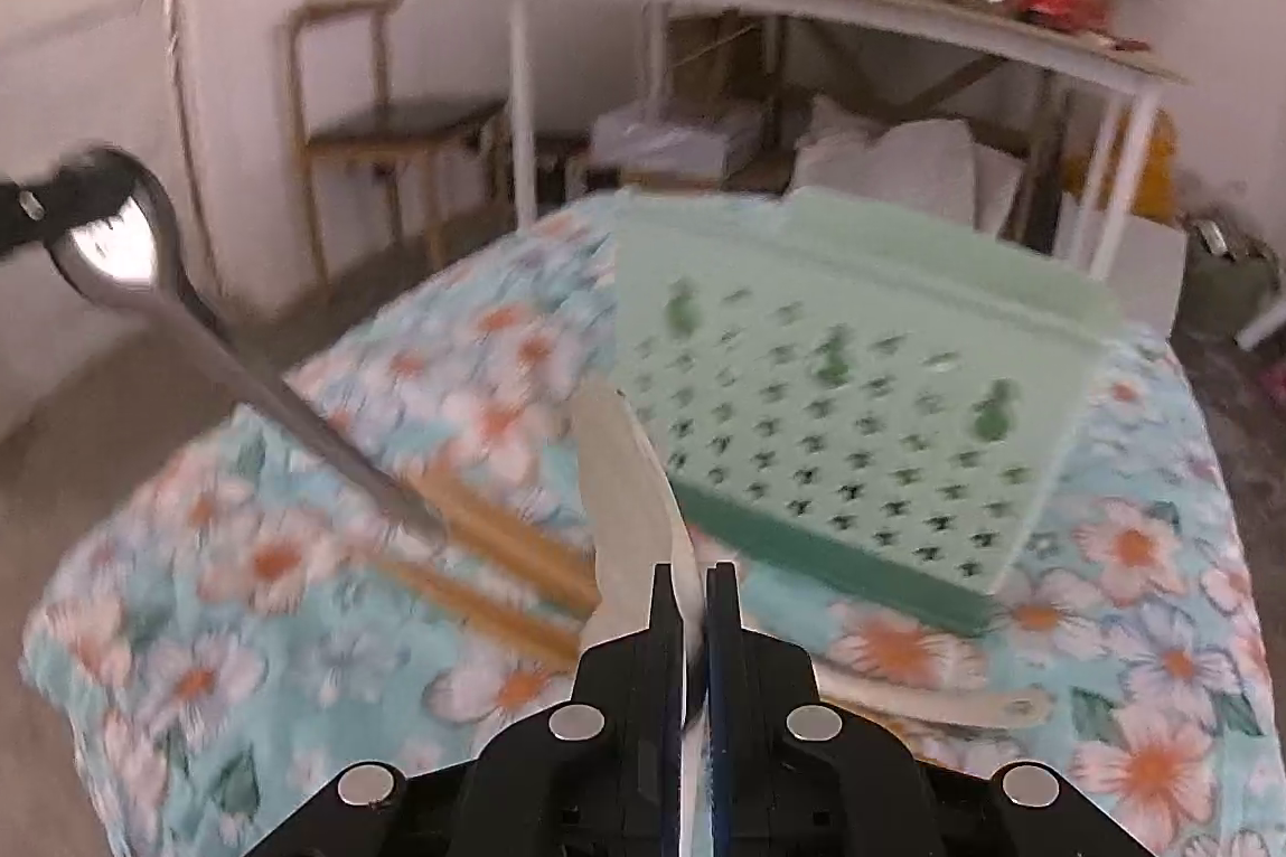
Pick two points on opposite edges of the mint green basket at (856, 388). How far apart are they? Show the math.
True span ≈ 15.2 cm
Edges: (758, 556), (894, 207)
Apparent span = √((894 - 758)² + (556 - 207)²) = 375 px
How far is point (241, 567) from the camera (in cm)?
24.6
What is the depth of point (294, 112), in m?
1.140
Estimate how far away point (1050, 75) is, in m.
1.405
